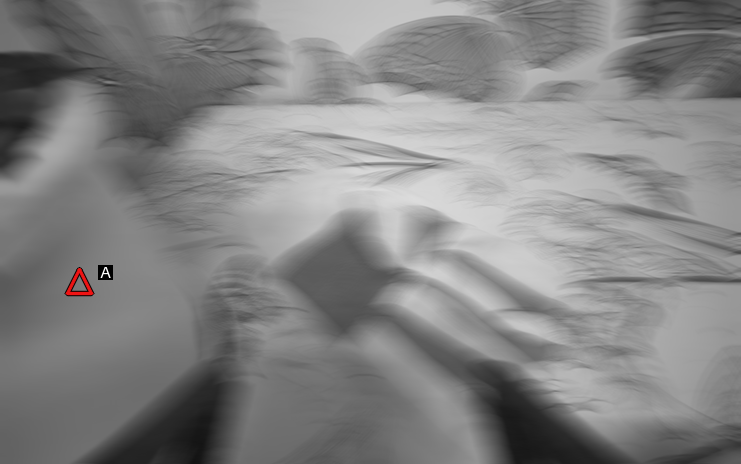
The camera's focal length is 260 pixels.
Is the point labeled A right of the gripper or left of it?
left
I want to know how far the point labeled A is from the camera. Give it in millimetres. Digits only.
80
